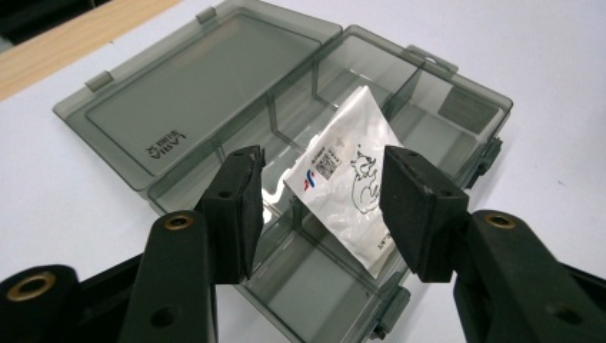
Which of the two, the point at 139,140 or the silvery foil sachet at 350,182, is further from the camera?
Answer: the point at 139,140
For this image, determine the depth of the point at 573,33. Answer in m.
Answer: 0.307 metres
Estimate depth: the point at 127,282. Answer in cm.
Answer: 7.1 centimetres
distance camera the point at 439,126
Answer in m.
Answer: 0.243 metres
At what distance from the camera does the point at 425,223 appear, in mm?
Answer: 81 millimetres
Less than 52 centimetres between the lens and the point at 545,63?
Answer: yes
